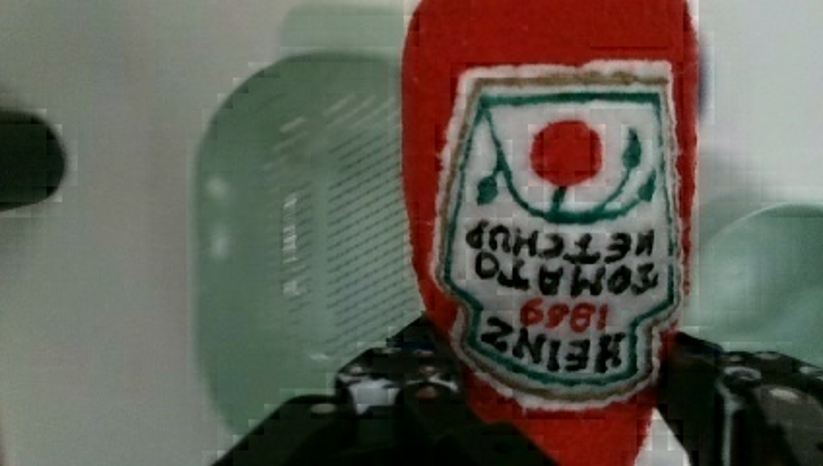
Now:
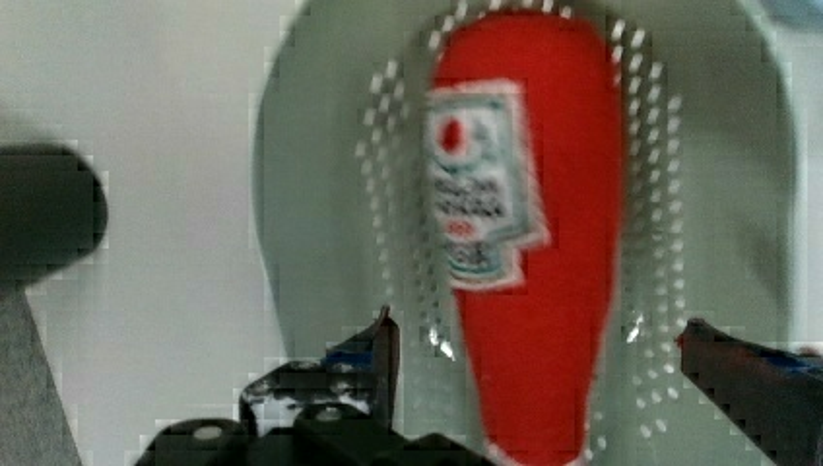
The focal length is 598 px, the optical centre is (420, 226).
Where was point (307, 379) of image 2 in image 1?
on the gripper
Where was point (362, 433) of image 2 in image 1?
on the gripper
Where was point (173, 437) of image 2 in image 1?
on the gripper
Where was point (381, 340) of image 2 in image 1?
on the gripper
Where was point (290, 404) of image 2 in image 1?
on the gripper
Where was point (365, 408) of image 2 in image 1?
on the gripper
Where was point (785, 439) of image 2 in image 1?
on the gripper
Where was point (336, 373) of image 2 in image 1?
on the gripper
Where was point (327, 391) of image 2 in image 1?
on the gripper
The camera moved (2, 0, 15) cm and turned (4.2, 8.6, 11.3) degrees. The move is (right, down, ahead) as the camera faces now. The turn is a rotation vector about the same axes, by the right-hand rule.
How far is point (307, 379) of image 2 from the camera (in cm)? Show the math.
Match in image 1: it moves with the camera, so can't triangulate
Depth ≈ 11.5 cm
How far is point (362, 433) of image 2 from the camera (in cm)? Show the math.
Match in image 1: it moves with the camera, so can't triangulate
Depth ≈ 9.6 cm
